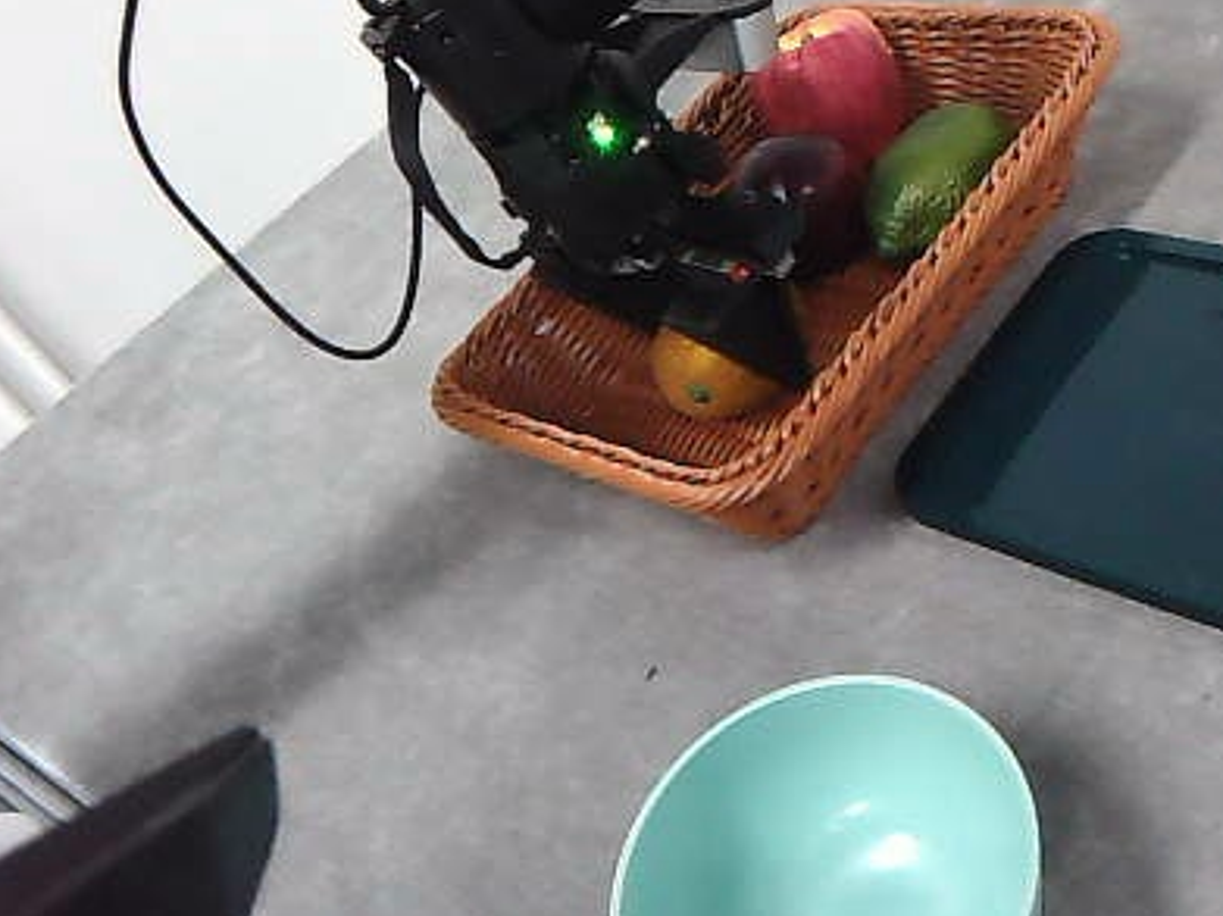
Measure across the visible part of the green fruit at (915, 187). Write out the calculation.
Real size ≈ 7.2 cm
Edges: (874, 237), (981, 107)
Size in the image = √((981 − 874)² + (237 − 107)²) = 168 px
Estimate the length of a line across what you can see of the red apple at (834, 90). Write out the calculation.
Real size ≈ 5.8 cm
Edges: (793, 132), (883, 42)
Size in the image = √((883 − 793)² + (132 − 42)²) = 127 px
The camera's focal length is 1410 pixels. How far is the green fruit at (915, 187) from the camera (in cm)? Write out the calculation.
Depth = focal length × real size ÷ size in the image = 1410 × 7.2 ÷ 168 = 60.4 cm
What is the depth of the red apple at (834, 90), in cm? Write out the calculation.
Depth = focal length × real size ÷ size in the image = 1410 × 5.8 ÷ 127 = 64.4 cm
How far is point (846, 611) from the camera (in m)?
0.507
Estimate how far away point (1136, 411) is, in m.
0.520
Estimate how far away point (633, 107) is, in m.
0.478
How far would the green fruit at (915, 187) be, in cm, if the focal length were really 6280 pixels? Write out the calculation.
Depth = focal length × real size ÷ size in the image = 6280 × 7.2 ÷ 168 = 269.1 cm
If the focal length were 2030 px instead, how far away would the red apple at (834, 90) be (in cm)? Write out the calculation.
Depth = focal length × real size ÷ size in the image = 2030 × 5.8 ÷ 127 = 92.7 cm
